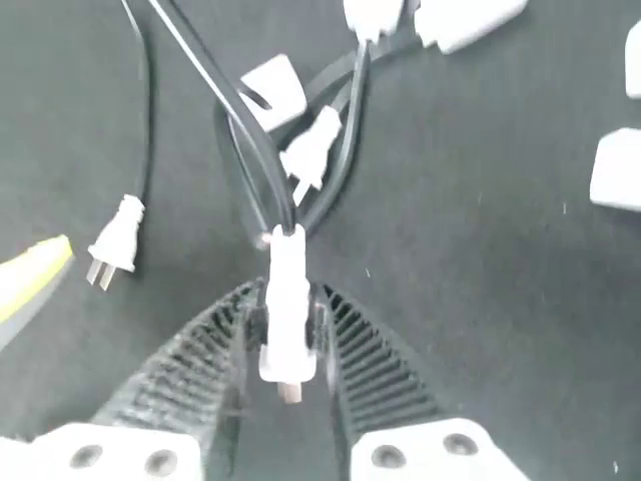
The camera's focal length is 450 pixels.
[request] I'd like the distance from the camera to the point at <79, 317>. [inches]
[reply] 11 inches
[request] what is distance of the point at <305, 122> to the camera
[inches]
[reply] 10 inches
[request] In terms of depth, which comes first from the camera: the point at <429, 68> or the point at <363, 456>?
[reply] the point at <363, 456>
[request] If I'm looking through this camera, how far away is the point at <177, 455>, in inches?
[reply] 3 inches
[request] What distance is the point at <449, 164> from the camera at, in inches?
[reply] 10 inches
